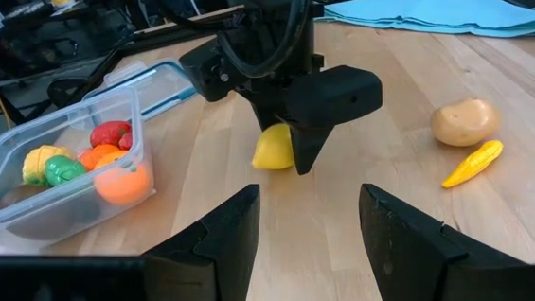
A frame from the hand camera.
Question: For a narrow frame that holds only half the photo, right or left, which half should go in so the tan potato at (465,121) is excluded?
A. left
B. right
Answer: A.

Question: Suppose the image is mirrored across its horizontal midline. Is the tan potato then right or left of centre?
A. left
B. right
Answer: B.

